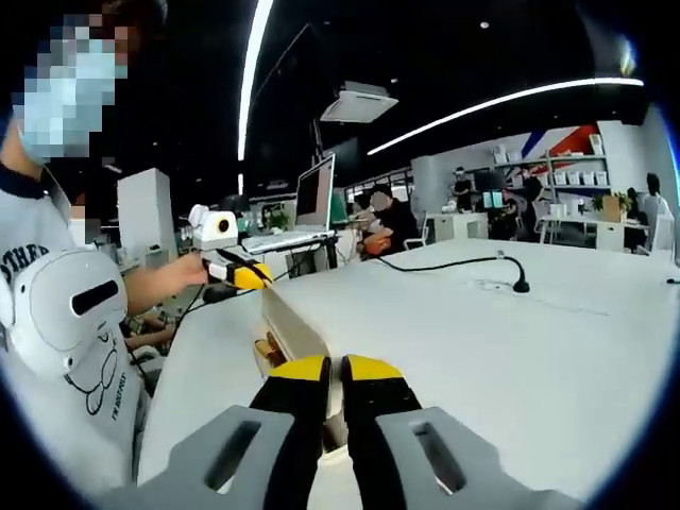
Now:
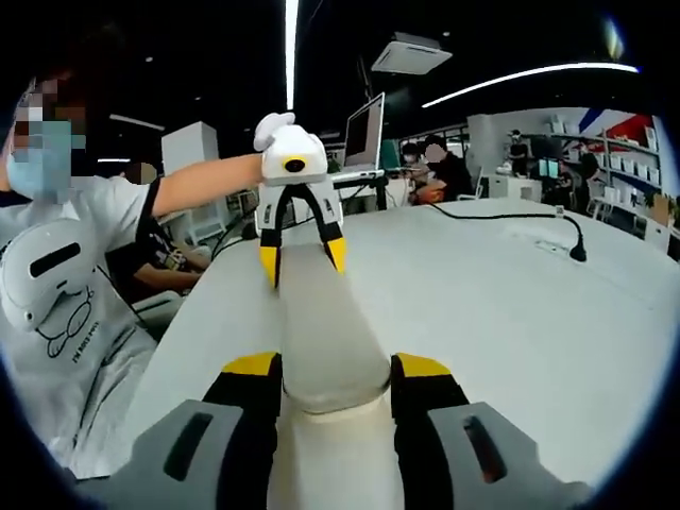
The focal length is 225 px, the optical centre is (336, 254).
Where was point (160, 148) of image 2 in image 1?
[116, 191]
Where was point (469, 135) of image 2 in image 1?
[413, 178]
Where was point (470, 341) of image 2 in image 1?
[421, 382]
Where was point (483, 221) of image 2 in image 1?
[429, 271]
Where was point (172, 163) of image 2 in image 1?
[127, 209]
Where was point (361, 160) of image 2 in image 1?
[312, 221]
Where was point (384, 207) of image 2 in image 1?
[334, 265]
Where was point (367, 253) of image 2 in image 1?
[324, 315]
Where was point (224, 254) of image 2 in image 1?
[193, 315]
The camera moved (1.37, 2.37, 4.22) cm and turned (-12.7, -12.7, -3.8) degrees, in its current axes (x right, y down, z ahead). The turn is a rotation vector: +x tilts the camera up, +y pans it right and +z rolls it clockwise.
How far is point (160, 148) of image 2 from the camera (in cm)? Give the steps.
Same point in image 1: (116, 191)
Lens distortion: too large to triangulate
Depth by eye ≈ 350.5 cm
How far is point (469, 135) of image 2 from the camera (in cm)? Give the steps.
Same point in image 1: (413, 178)
Lens distortion: too large to triangulate
Depth by eye ≈ 438.6 cm
